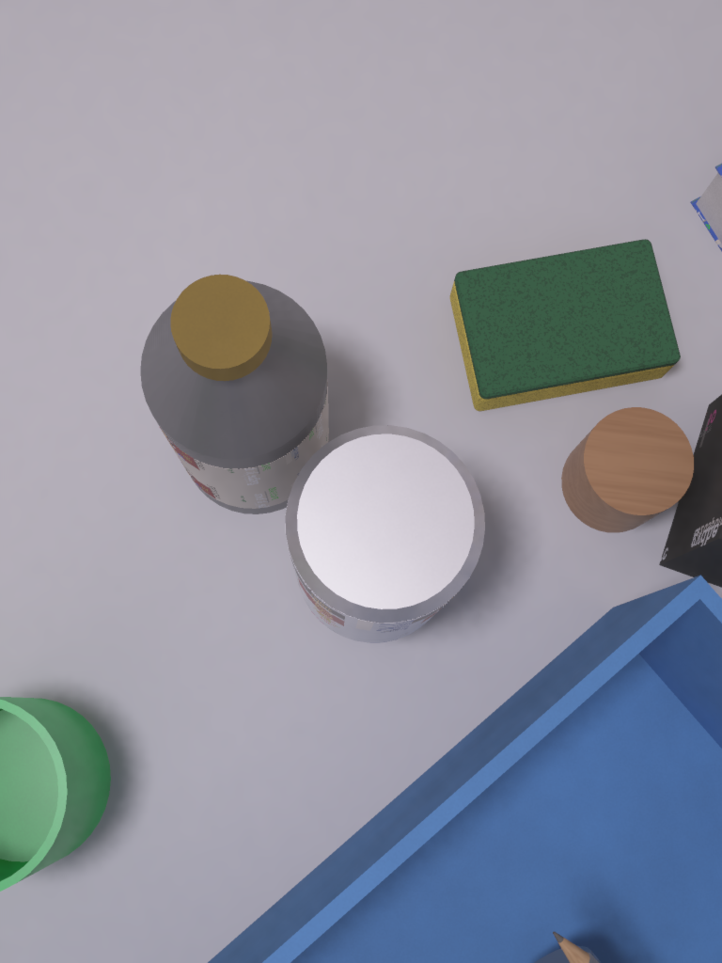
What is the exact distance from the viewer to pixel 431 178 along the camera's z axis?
528 millimetres

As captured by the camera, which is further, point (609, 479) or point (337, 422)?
point (337, 422)

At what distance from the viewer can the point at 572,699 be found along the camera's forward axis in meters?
0.365

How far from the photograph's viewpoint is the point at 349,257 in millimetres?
520

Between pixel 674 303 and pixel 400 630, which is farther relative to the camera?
pixel 674 303

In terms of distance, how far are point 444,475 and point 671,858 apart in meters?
0.208

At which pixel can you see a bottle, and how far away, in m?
(238,389), 0.363 m

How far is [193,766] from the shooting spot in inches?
18.67

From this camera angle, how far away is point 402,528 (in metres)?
0.372

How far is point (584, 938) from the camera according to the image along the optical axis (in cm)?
46.2

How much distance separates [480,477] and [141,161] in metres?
0.213

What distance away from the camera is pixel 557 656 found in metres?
0.482

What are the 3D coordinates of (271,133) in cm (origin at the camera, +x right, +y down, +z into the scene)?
(-4.2, -16.2, 53.1)

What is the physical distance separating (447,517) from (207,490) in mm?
133

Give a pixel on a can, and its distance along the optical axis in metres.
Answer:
(383, 531), 0.372 metres

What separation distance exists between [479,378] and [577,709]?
0.145m

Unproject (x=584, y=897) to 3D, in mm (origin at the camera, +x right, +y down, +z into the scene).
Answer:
(91, 169, 465)

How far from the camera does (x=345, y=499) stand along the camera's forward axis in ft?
1.226

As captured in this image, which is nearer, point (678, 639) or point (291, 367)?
point (291, 367)
